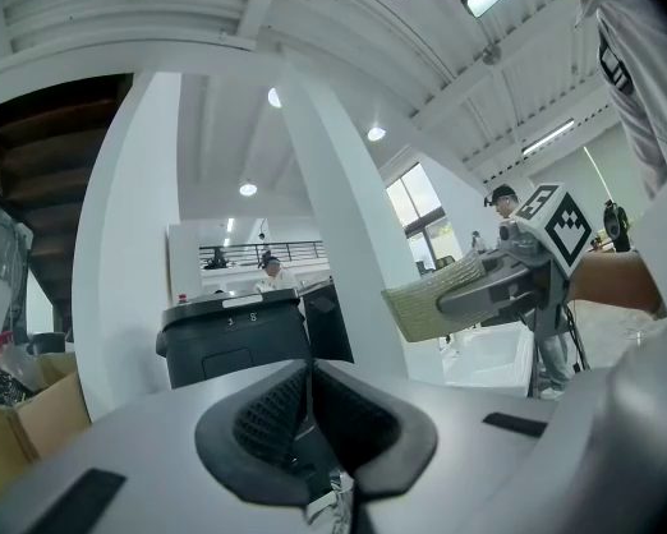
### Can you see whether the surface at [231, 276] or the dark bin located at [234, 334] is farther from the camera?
the surface at [231, 276]

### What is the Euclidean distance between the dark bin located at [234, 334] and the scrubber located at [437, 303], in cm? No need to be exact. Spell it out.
sixty centimetres

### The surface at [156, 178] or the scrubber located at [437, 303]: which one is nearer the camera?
the scrubber located at [437, 303]

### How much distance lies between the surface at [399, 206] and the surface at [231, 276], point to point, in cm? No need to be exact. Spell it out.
five hundred ninety-nine centimetres

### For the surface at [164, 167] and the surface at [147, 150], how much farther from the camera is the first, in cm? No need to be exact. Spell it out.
fifty-eight centimetres

